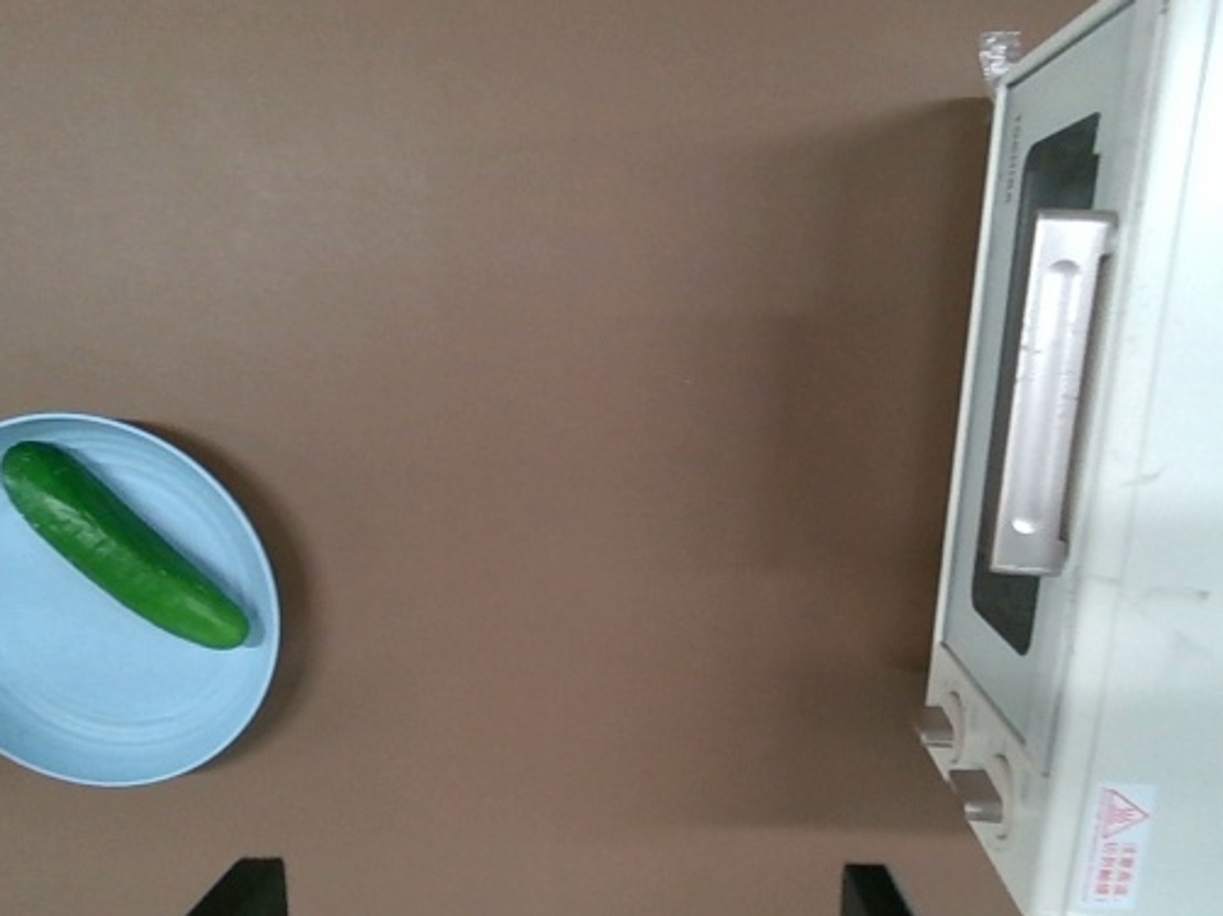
- true distance the red warning sticker at pixel (1126, 807) to the white boxy toaster oven at pixel (1163, 722): 3.7 centimeters
- the cucumber real-world length: 15.9 centimeters
- the cucumber - width: 4.1 centimeters
